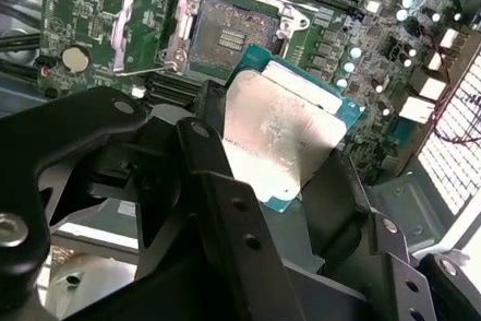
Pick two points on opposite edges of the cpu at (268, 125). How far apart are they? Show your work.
Real span ≈ 4.3 cm
Opposite edges: (225, 96), (322, 162)
Apparent span = √((322 − 225)² + (162 − 96)²) = 117 px
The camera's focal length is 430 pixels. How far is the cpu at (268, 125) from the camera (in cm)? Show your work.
Depth = focal length × real span / apparent span = 430 × 4.3 / 117 = 15.8 cm
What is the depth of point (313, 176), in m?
0.161
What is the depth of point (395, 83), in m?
0.346
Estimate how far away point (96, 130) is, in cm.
9.7
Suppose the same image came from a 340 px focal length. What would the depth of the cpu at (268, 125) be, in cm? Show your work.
Depth = focal length × real span / apparent span = 340 × 4.3 / 117 = 12.5 cm
